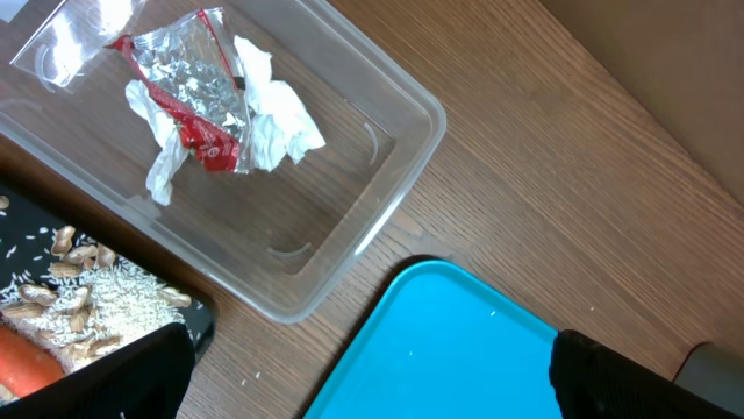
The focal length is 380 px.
distance, fingertips to the teal tray near (x=445, y=359)	11.8 in
L/R offset from the jaws to the carrot near (x=29, y=367)	Left by 10.3 in
fingers to the carrot near (x=29, y=367) forward along the gripper's axis	5.2 in
